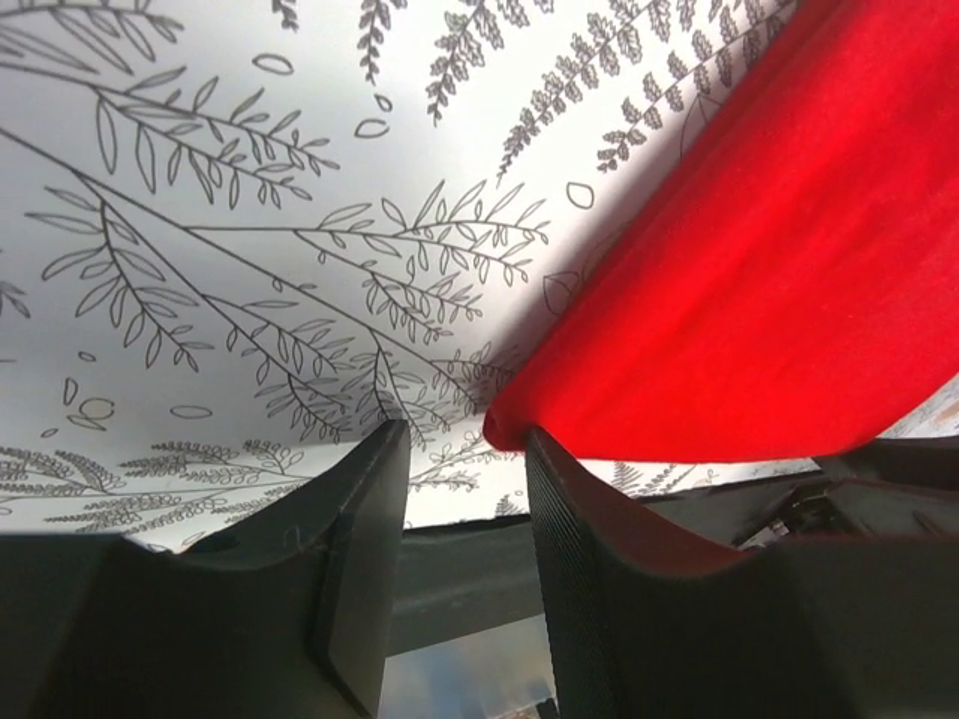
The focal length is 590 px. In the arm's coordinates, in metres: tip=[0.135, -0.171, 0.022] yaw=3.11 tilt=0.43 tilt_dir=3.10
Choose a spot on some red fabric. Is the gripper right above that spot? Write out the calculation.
Red fabric: pixel (770, 315)
Going straight down, the gripper lands at: (447, 407)
Offset right in the picture: about 0.094 m
Offset up in the picture: about 0.008 m
Picture right, in the arm's axes = (cos(yaw), sin(yaw)) = (cos(3.11), sin(3.11)) = (-1.000, 0.032)
Picture up, in the arm's axes = (-sin(yaw), cos(yaw)) = (-0.032, -1.000)
Move = offset right * picture right + offset up * picture up = 0.094 * (-1.000, 0.032) + 0.008 * (-0.032, -1.000) = (-0.094, -0.005) m
New position = tip + move = (0.135, -0.171) + (-0.094, -0.005) = (0.041, -0.176) m
Distance to move = sqrt((-0.094)^2 + (-0.005)^2) = 0.094 m
Lined up (within 0.02 m)? 0.094 >= 0.02, so no
